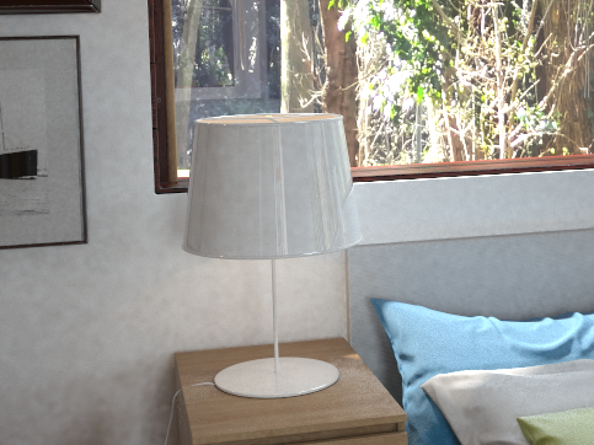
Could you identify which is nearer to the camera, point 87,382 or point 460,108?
point 87,382

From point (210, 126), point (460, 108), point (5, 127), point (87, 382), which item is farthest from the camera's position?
point (460, 108)

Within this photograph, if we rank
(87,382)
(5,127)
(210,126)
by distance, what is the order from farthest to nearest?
1. (87,382)
2. (5,127)
3. (210,126)

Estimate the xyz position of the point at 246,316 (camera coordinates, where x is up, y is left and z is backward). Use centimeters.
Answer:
(-23, 12, -277)

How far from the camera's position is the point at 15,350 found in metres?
2.69

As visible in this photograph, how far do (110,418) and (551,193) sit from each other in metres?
1.27

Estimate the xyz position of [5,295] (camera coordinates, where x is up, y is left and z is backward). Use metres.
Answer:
(-0.17, 0.70, -2.67)

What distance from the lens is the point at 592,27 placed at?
2.96m

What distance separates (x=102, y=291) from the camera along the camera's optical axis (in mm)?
2704

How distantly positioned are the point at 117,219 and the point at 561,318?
3.75 feet

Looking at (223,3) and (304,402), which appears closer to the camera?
(304,402)

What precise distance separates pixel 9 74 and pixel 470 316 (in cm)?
127

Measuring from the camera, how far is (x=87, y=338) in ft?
8.91

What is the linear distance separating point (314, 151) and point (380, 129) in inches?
26.7

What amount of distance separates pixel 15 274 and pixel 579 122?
5.14 ft

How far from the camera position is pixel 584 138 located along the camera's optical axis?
3.01 metres

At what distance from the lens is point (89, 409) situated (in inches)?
108

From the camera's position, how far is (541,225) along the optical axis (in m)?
2.87

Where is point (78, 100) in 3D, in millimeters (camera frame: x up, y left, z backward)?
(299, 528, -2622)

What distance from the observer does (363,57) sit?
9.40 feet

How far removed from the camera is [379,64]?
2876 millimetres

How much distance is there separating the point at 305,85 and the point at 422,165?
394mm
